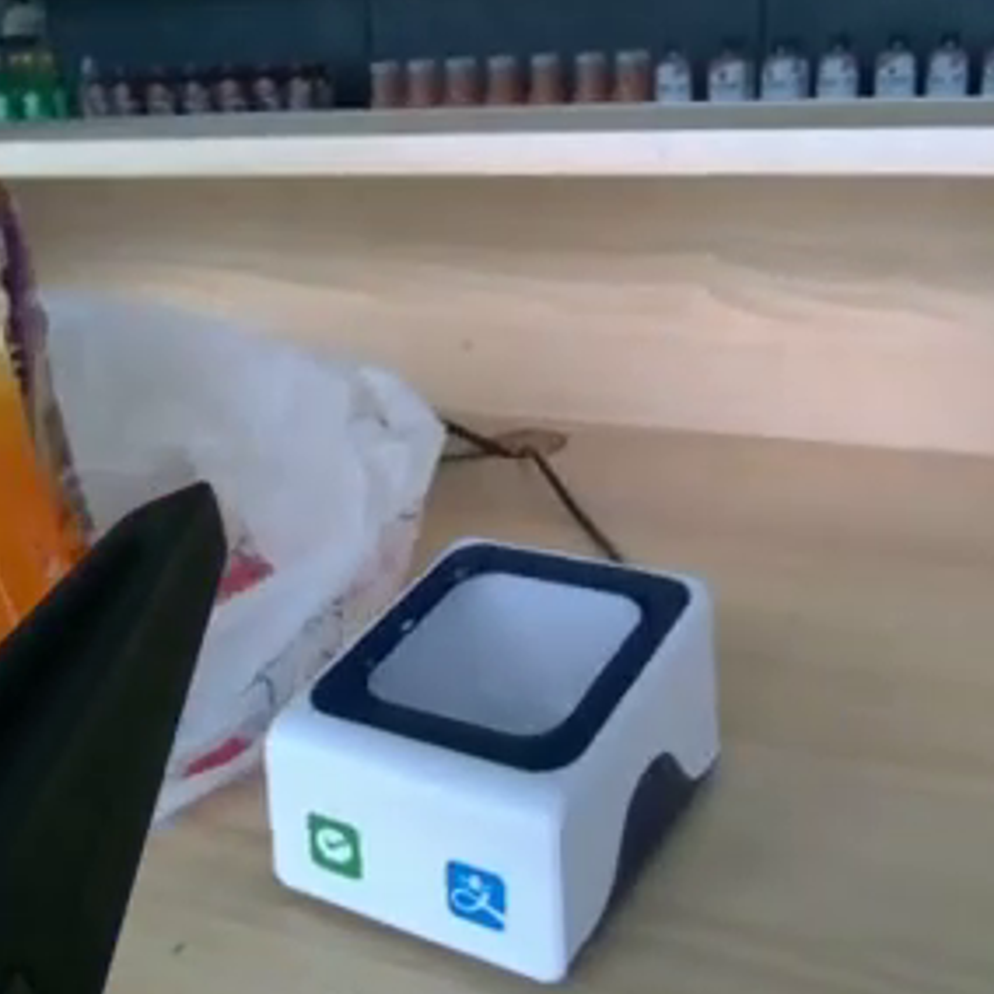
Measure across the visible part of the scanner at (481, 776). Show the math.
Physical span: about 12.6 cm
Endpoints: (422, 935), (565, 555)
Span in pixels = sqrt((565 - 422)^2 + (935 - 555)^2) = 406 px
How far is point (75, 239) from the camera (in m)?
0.77
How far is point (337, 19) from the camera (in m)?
2.02
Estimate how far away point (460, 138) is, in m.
0.54
